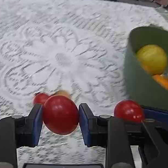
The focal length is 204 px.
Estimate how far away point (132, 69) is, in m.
0.277
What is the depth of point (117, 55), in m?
0.411
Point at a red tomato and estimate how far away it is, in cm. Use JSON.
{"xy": [61, 114], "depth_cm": 14.2}
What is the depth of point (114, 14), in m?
0.569
